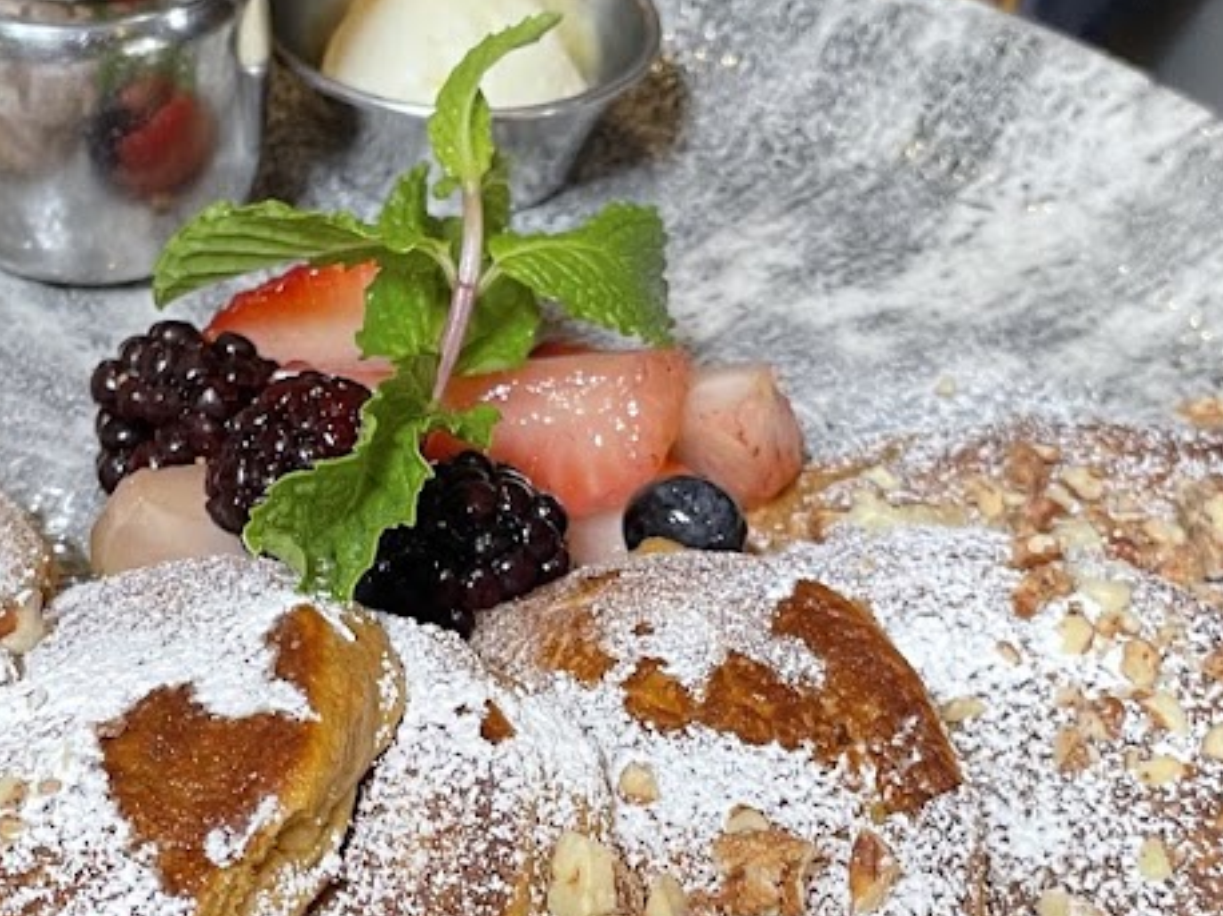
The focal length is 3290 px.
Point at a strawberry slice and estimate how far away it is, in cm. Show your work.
Position in the image: (588, 420)
Endpoints: (449, 396), (679, 412)
Apparent size = sqrt((679 - 449)^2 + (412 - 396)^2) = 231 px
Real size ≈ 3.0 cm
Depth = focal length * real size / apparent size = 3290 * 3.0 / 231 = 42.7 cm
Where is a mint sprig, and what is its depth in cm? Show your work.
Position in the image: (425, 313)
Endpoints: (252, 543), (554, 12)
Apparent size = sqrt((554 - 252)^2 + (543 - 12)^2) = 611 px
Real size ≈ 7.9 cm
Depth = focal length * real size / apparent size = 3290 * 7.9 / 611 = 42.5 cm
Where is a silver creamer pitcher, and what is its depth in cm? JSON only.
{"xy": [38, 6], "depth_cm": 44.9}
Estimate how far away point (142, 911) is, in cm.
32.8
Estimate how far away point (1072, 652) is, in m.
0.382
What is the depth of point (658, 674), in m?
0.368
